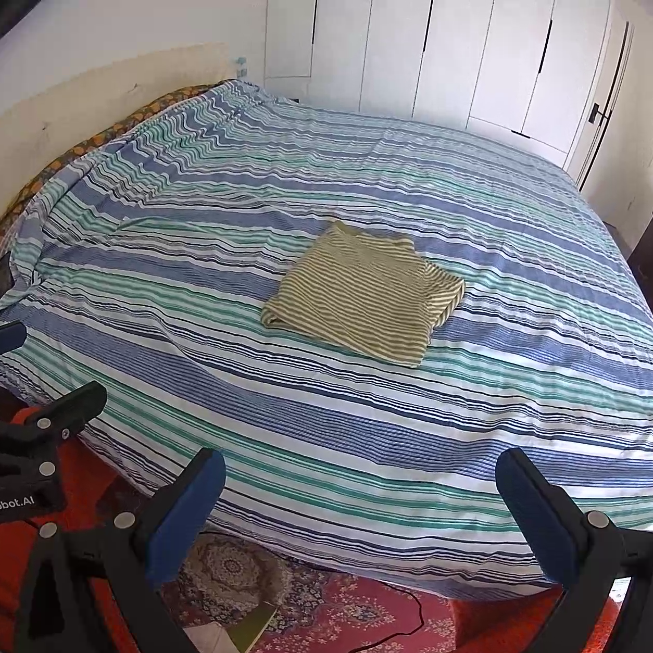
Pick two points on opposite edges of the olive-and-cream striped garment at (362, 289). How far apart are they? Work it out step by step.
Physical span ≈ 26.0 cm
Endpoints: (291, 269), (449, 315)
Span in the image = √((449 − 291)² + (315 − 269)²) = 165 px
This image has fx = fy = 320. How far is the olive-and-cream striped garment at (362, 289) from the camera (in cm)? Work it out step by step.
Distance = focal length × physical span / span in the image = 320 × 26.0 / 165 = 50.4 cm
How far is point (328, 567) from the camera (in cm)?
30.4
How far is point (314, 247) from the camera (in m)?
0.535
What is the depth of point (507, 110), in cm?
147.9
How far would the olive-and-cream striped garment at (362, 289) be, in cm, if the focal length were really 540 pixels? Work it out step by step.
Distance = focal length × physical span / span in the image = 540 × 26.0 / 165 = 85.1 cm
